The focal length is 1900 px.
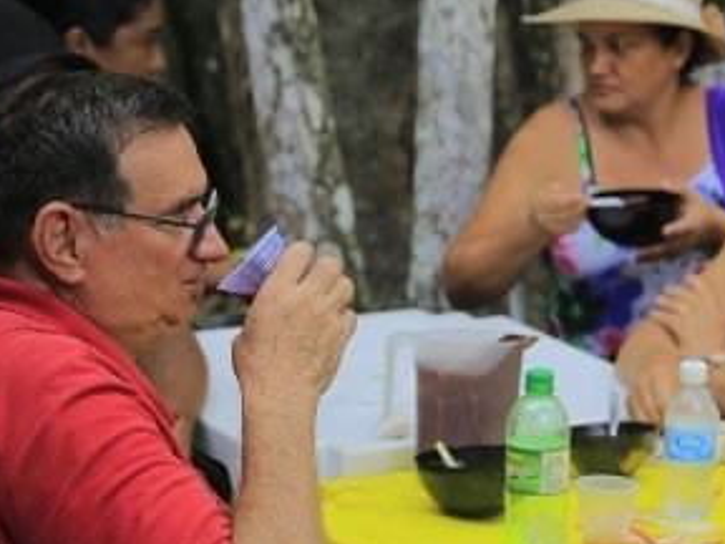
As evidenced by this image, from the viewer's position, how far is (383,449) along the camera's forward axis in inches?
115

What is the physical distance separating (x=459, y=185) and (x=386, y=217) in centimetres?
162

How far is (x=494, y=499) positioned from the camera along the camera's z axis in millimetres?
2624

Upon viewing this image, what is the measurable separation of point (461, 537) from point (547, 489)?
23 cm

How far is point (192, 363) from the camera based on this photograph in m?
3.23

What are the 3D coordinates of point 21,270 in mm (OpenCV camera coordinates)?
(-370, -1, 2096)

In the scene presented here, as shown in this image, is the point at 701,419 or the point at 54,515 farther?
the point at 701,419

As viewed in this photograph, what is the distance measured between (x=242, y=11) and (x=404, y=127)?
1.69 m

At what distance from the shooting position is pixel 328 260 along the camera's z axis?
7.28 feet

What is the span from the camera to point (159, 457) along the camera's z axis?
189cm

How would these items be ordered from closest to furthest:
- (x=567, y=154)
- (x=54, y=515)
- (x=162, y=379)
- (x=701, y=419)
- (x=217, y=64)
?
(x=54, y=515) → (x=701, y=419) → (x=162, y=379) → (x=567, y=154) → (x=217, y=64)

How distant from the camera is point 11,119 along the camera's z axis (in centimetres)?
210

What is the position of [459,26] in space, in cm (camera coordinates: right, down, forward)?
(22, -56, 432)

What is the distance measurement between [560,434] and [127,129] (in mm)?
733

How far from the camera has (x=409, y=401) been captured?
3.19 m

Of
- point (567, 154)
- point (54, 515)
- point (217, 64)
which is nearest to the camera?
point (54, 515)

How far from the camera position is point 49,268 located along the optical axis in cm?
209

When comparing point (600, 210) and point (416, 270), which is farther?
point (416, 270)

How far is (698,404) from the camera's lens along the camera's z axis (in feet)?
8.85

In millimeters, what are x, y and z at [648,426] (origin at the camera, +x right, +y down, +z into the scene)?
(428, 232, 2832)

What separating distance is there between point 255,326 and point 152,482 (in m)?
0.31

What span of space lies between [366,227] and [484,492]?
3.35 metres

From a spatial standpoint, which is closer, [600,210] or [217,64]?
[600,210]
